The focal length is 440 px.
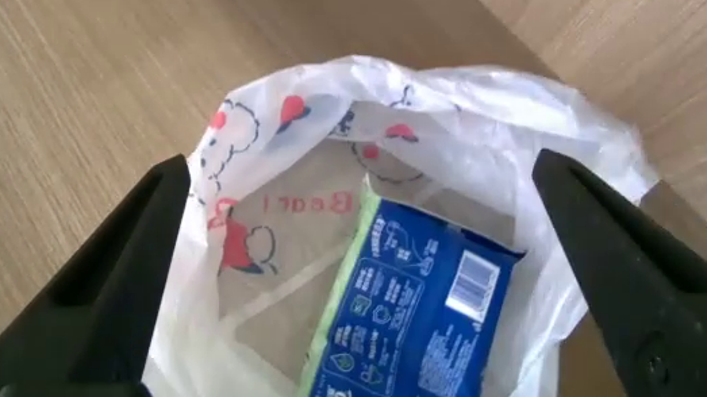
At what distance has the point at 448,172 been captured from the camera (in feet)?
1.104

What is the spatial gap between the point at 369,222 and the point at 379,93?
0.284 ft

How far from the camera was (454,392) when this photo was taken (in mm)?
274

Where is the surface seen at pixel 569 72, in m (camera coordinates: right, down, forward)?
(0.179, -0.105, 0.374)

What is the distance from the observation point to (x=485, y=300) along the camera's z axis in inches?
11.46

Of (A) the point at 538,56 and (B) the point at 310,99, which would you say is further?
(A) the point at 538,56

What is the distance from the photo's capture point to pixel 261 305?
0.998 feet

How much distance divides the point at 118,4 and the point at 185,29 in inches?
2.54

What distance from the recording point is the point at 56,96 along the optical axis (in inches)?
13.14

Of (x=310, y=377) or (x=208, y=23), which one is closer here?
(x=310, y=377)

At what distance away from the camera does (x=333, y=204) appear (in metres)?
0.337

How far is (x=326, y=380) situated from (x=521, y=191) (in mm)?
177

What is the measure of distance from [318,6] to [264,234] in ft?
0.729

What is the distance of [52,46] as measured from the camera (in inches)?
13.71

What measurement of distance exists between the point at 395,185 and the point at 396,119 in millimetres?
54

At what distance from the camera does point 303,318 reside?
305 millimetres

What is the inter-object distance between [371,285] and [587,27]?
0.256 meters

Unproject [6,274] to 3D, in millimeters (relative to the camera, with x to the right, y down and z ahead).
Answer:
(-235, 52, 285)

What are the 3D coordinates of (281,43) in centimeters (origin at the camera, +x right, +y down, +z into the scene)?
(-6.3, -13.6, 38.3)

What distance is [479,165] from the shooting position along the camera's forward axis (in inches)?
12.45
